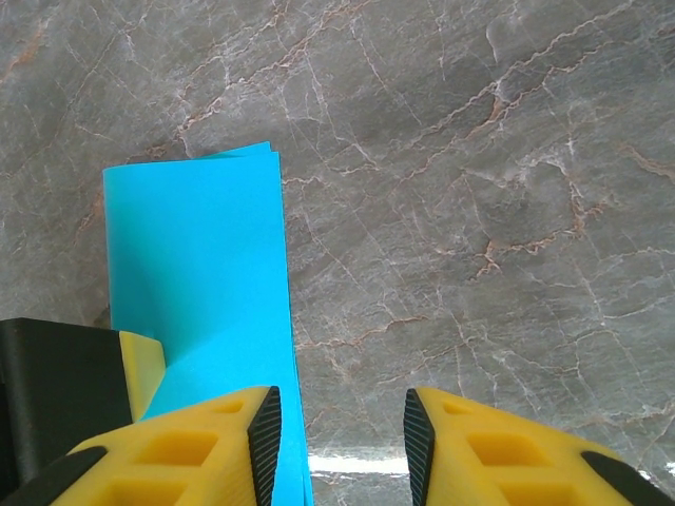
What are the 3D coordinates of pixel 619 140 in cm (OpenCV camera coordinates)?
(9.1, -3.6, 13.3)

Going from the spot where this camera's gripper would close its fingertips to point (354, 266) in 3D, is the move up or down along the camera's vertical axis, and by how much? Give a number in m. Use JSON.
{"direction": "up", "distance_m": 0.028}

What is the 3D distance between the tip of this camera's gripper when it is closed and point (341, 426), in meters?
0.09

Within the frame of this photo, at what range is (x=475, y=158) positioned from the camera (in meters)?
0.15

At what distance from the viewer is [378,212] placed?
0.534 ft

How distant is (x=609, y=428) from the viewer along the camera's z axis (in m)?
0.14

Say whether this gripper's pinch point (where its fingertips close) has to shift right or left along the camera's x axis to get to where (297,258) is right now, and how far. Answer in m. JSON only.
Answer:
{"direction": "left", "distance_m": 0.019}

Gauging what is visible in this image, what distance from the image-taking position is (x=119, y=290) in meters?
0.20

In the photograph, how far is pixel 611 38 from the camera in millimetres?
133

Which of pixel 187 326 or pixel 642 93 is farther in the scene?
pixel 187 326

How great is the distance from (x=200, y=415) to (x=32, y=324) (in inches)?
3.70

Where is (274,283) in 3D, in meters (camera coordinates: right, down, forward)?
(-0.029, 0.015, 0.180)

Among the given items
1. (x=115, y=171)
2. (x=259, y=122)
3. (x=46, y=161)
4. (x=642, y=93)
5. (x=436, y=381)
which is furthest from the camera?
(x=46, y=161)

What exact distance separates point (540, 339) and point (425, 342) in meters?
0.04

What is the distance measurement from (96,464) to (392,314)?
0.12m

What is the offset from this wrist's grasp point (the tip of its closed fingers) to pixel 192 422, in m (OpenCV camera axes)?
(-0.026, -0.005, -0.022)

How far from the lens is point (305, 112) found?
0.17 m

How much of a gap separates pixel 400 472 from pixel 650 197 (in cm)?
13.5

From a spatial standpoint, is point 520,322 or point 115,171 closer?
point 520,322

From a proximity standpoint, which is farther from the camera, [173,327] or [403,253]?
[173,327]

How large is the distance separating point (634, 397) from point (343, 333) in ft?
0.34

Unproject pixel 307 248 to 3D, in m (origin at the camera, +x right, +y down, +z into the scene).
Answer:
(-0.014, -0.001, 0.174)

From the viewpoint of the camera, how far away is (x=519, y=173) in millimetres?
144

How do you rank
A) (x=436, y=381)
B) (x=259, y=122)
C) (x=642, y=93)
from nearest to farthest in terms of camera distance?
(x=642, y=93)
(x=436, y=381)
(x=259, y=122)

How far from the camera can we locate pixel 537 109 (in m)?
0.14

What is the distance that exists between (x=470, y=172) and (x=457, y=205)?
13 millimetres

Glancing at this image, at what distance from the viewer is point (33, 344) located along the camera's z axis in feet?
0.43
